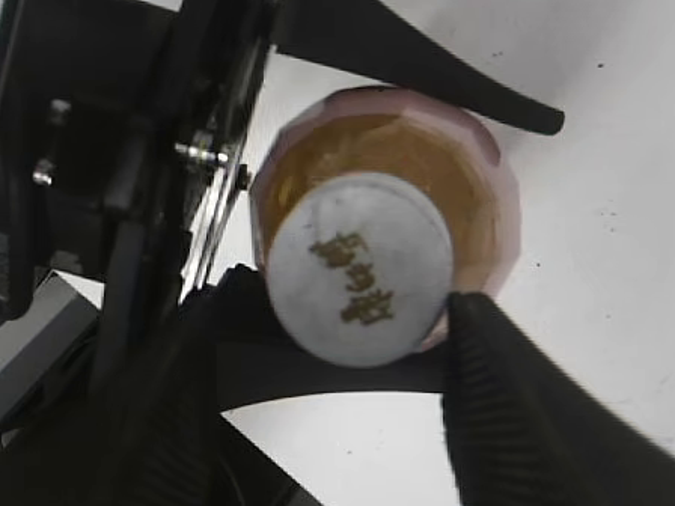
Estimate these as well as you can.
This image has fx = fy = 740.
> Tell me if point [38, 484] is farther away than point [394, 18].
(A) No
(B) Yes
A
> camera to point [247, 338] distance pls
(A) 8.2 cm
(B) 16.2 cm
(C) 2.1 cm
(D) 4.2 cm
B
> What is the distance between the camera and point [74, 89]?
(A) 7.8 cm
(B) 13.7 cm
B
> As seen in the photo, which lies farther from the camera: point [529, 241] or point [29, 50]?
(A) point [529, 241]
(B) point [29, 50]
A
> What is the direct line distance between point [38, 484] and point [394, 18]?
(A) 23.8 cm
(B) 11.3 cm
B
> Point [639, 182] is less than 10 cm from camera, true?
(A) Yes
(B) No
B
